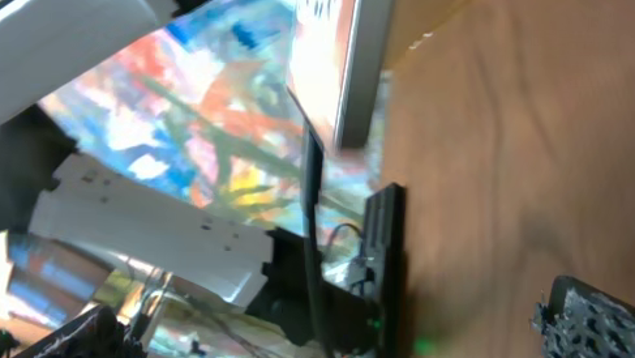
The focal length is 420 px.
The camera is separated from point (473,199) by 18.1 inches.
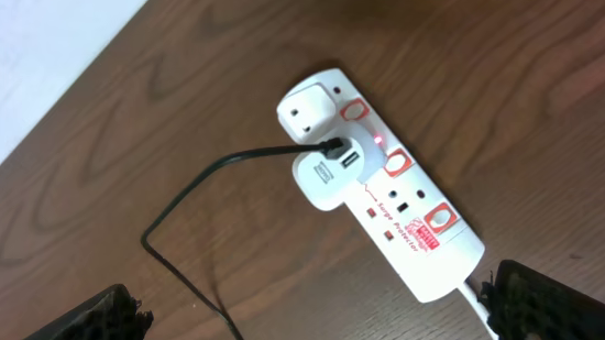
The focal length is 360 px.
The camera is separated from point (306,248) by 13.1 inches.
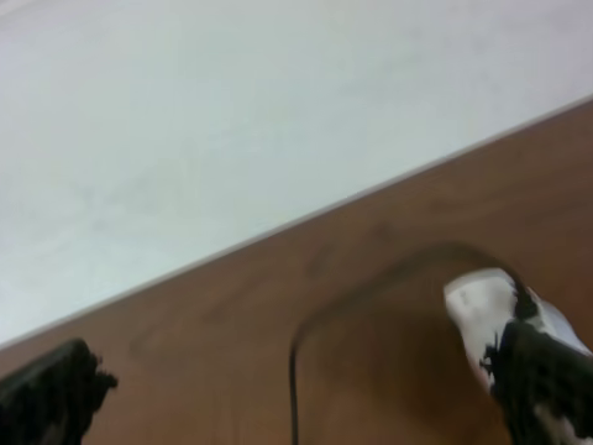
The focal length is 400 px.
The camera is separated from point (172,177) by 19.0 inches.
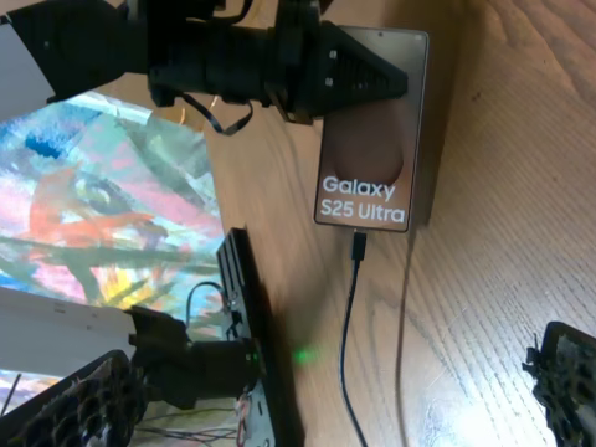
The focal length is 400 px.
The camera is separated from point (267,51) by 11.6 inches.
